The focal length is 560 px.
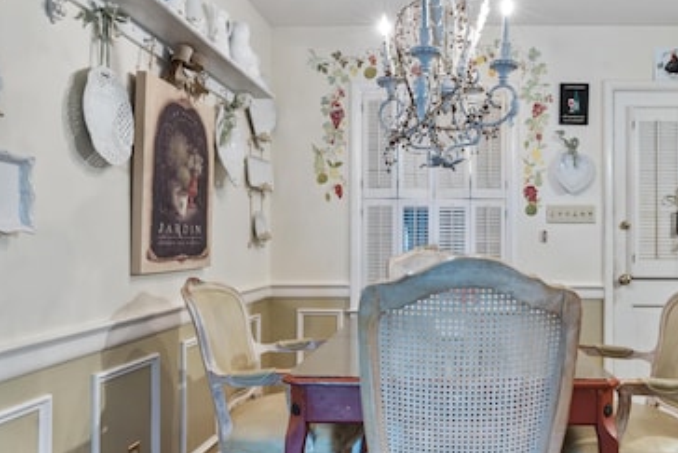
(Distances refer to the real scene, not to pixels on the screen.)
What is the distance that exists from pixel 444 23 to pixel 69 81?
122cm

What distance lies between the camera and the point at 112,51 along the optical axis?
2.12 metres

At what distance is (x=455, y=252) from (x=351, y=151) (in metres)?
0.93

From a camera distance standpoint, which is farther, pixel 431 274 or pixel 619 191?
pixel 619 191

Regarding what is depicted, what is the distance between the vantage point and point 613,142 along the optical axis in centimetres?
333

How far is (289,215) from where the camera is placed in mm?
3754

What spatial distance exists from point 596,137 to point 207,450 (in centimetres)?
282

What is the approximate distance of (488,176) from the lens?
3485 millimetres

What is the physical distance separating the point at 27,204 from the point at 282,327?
7.39 feet

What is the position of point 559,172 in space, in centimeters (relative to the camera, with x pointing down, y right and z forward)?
(-34, 140, 338)

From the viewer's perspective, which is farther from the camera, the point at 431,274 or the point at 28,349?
the point at 28,349

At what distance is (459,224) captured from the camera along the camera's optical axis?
138 inches

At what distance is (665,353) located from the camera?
196cm

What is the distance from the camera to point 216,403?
2014mm

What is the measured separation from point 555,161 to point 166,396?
2.53 metres

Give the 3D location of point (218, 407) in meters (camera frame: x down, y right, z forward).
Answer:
(0.62, -0.39, 2.01)

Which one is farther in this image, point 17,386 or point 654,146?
point 654,146

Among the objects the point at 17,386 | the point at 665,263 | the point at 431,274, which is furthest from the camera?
the point at 665,263

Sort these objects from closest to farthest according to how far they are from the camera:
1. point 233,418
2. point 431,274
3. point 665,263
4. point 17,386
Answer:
point 431,274 < point 17,386 < point 233,418 < point 665,263

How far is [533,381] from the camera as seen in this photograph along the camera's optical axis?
1253 millimetres

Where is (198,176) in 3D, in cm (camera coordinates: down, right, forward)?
(-22, -59, 263)

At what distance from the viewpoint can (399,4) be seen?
324 centimetres

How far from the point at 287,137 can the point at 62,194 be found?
1.99m
